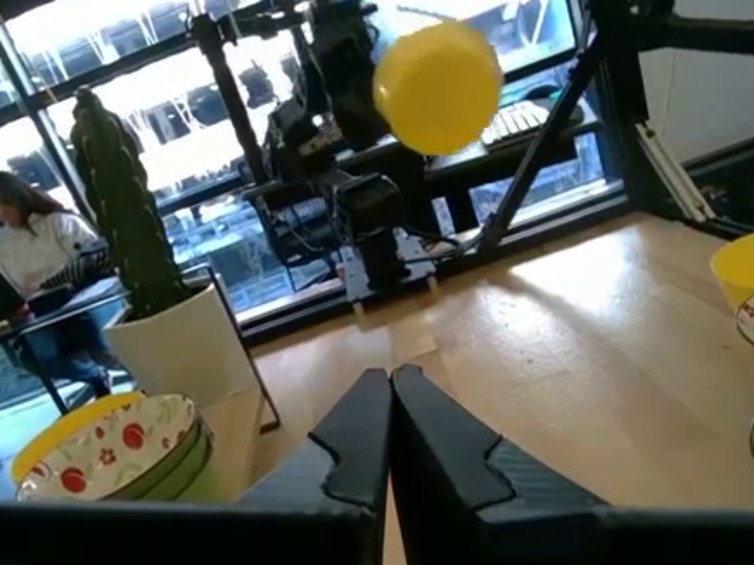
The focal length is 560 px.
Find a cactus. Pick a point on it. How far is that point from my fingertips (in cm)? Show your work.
Where the fingertips would meet: pixel (389, 390), depth ~ 11.0 cm
Cactus: pixel (108, 163), depth ~ 55.6 cm
Forward = object depth - fingertip depth = 55.6 - 11.0 = 44.6 cm
Right of the fingertips ~ -23.9 cm
Down from the fingertips ~ -14.8 cm
Straight-line distance = sqrt(forward**2 + right**2 + down**2) = sqrt(44.6**2 + (-23.9)**2 + (-14.8)**2) = 52.7 cm
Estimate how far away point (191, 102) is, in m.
3.189
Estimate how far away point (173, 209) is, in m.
3.361
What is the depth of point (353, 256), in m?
0.864
